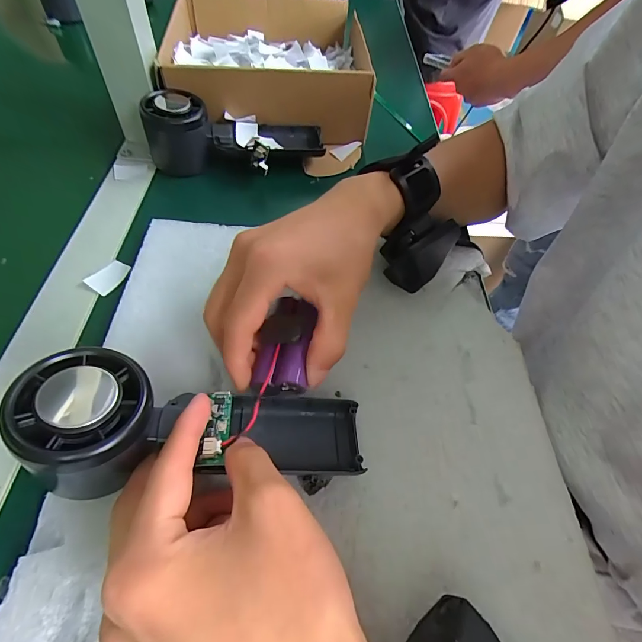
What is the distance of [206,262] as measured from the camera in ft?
0.93

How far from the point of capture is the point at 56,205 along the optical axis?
39.1cm

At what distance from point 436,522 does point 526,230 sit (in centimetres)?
25.5

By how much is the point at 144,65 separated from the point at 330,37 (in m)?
0.32

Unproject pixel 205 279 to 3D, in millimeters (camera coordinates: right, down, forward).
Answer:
(-85, -31, 274)

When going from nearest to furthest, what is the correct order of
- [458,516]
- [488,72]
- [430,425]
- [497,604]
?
[497,604] < [458,516] < [430,425] < [488,72]

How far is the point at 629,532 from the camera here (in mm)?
200

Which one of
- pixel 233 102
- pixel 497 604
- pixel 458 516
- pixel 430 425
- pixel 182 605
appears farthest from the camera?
pixel 233 102

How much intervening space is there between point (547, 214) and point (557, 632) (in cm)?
28.3

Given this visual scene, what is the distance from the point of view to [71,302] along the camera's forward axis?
264mm

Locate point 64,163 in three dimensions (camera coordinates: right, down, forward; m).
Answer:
(-0.262, -0.161, 0.378)

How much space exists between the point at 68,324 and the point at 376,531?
9.43 inches

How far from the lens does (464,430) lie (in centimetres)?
22.7

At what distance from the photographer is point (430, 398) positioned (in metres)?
0.24

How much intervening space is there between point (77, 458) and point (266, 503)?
0.256ft

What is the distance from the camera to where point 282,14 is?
474 mm

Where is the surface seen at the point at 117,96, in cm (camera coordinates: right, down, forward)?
(-18.9, -20.8, 34.3)

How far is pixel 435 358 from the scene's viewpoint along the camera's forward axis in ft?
0.84

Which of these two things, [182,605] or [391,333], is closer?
[182,605]

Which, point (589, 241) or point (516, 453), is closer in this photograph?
point (516, 453)

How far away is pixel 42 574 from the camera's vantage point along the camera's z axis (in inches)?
6.66

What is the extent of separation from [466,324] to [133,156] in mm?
347

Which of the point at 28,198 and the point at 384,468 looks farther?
the point at 28,198
